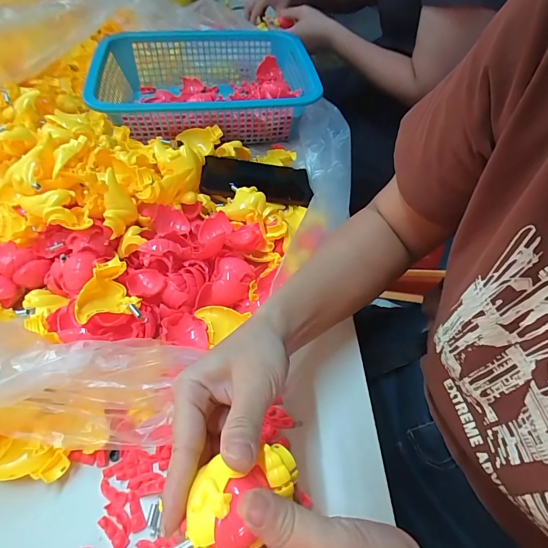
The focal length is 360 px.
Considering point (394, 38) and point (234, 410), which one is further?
point (394, 38)

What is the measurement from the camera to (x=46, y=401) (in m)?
0.306

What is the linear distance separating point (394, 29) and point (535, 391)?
872mm

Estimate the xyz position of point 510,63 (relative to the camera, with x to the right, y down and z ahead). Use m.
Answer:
(0.135, -0.120, 0.206)

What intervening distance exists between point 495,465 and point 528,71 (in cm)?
26.2

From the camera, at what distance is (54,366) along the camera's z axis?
0.287m

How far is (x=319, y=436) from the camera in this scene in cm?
33.8

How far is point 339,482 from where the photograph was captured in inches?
12.17

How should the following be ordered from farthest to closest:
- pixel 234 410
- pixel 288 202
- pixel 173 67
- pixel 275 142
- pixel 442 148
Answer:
pixel 173 67, pixel 275 142, pixel 288 202, pixel 442 148, pixel 234 410

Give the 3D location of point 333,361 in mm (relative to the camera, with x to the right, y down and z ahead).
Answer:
(62, 91, 374)

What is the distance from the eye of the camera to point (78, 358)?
294 millimetres

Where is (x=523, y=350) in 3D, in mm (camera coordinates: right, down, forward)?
(171, 52, 246)

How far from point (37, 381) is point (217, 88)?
0.606 meters

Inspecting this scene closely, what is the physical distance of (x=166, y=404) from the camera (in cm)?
33.0

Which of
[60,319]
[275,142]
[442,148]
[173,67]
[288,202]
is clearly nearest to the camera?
[442,148]

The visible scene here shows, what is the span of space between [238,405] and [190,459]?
0.128 feet

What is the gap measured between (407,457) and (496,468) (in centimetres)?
11.4

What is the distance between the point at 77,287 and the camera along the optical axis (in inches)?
14.92

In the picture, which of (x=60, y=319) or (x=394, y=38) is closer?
(x=60, y=319)

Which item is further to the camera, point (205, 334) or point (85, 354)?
point (205, 334)

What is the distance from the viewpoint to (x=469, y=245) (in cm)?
28.0

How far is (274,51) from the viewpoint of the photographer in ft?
2.233

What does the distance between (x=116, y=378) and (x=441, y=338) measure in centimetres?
28.2
